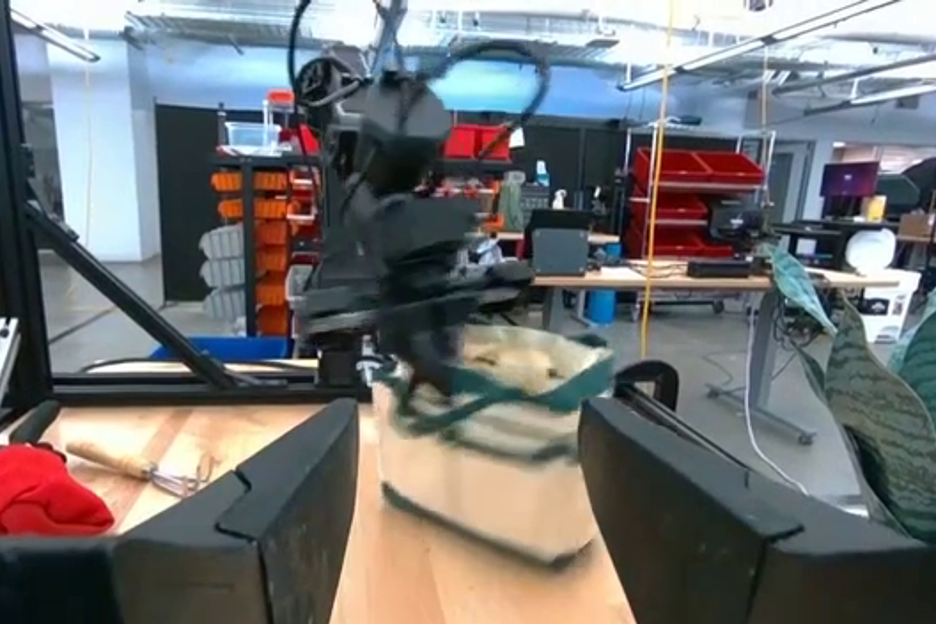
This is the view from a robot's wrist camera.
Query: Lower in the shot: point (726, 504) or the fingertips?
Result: point (726, 504)
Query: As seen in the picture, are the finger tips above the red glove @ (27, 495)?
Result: yes
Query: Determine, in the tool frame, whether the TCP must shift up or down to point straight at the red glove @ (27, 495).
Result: down
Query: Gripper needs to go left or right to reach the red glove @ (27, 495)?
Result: left
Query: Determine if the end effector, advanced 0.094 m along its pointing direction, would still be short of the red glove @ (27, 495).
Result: yes
